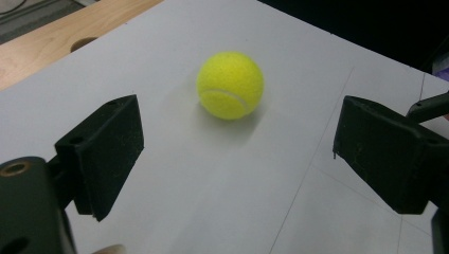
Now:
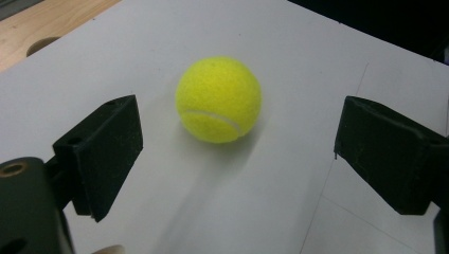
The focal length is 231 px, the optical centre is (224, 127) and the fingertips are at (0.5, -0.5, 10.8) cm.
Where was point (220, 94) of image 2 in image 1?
[232, 77]
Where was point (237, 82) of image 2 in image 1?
[246, 68]
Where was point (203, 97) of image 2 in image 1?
[220, 79]
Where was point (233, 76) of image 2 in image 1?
[242, 64]
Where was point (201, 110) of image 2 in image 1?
[218, 89]
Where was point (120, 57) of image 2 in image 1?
[148, 54]
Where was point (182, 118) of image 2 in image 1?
[202, 97]
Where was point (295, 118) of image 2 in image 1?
[292, 106]
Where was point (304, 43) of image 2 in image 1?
[300, 49]
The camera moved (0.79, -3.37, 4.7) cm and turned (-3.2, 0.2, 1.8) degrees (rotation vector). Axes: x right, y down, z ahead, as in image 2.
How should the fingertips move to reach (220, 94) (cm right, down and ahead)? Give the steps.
In image 1: (232, 77)
Lens distortion: small
Without the rotation = (232, 77) rotated by (3.2, -0.2, -1.8) degrees = (229, 63)
Disparity in y = 63 - 94 = -31 px
Pixels from centre = 63 - 127 = -64 px
Depth = (focal length · move down - pixels from centre · move ahead) / disparity = (231 · (-3.37) - (-64) · 4.7) / (-31) = (-778.47 - (-300.8)) / (-31) = -477.67 / (-31) = 15.4 cm
Right of the camera = (x - centre x) · depth / focal length = (220 - 224) · 15.4 / 231 = -0.3 cm
Down from the camera = (y - centre y) · depth / focal length = (94 - 127) · 15.4 / 231 = -2.2 cm
From the fingertips = (right, down, depth) - fingertips = (-0.3, -2.2, 15.4) - (0.5, -0.5, 10.8) = (-0.8, -1.7, 4.6) cm
Between the fingers? no
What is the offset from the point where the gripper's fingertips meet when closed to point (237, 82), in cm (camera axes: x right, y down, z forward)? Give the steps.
In image 1: (246, 68)
Lens distortion: small
Without the rotation = (246, 68) rotated by (3.2, -0.2, -1.8) degrees = (243, 53)
Disparity in y = 53 - 82 = -29 px
Pixels from centre = 53 - 127 = -74 px
Depth = (focal length · move down - pixels from centre · move ahead) / disparity = (231 · (-3.37) - (-74) · 4.7) / (-29) = (-778.47 - (-347.8)) / (-29) = -430.67 / (-29) = 14.9 cm
Right of the camera = (x - centre x) · depth / focal length = (237 - 224) · 14.9 / 231 = 0.8 cm
Down from the camera = (y - centre y) · depth / focal length = (82 - 127) · 14.9 / 231 = -2.9 cm
From the fingertips = (right, down, depth) - fingertips = (0.8, -2.9, 14.9) - (0.5, -0.5, 10.8) = (0.3, -2.4, 4.1) cm
Between the fingers? no
